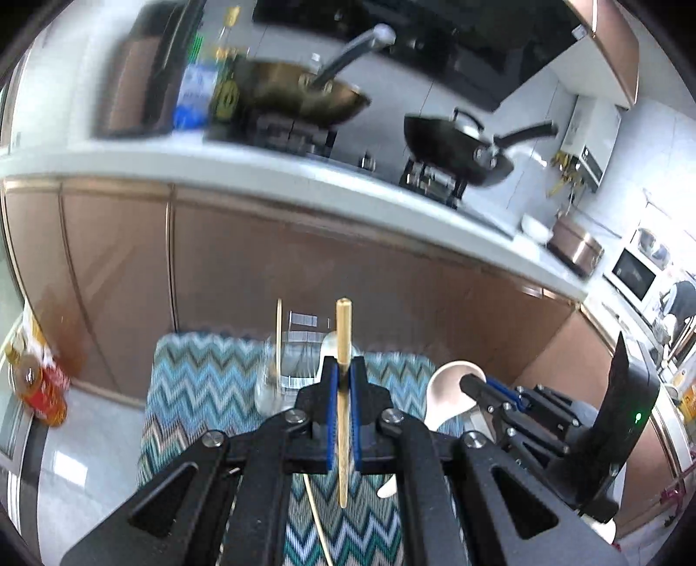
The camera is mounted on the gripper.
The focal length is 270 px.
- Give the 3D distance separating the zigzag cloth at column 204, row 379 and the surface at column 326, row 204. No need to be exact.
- 35 cm
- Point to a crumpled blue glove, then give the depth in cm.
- I don't see the crumpled blue glove anywhere in the frame.
